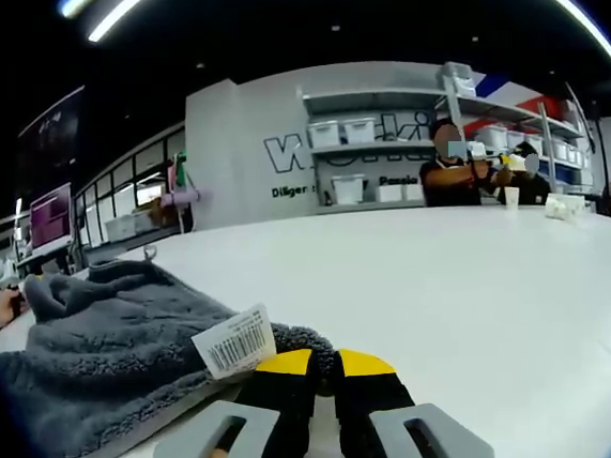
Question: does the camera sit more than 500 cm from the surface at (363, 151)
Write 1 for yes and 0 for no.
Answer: 0

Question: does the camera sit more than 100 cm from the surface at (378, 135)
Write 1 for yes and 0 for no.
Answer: 1

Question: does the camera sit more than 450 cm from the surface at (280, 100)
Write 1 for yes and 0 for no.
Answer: 0

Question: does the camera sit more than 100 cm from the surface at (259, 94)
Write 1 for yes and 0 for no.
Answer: 1

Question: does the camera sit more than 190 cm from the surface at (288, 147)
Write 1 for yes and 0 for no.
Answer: 1

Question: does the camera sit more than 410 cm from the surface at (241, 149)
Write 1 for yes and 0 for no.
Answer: 0

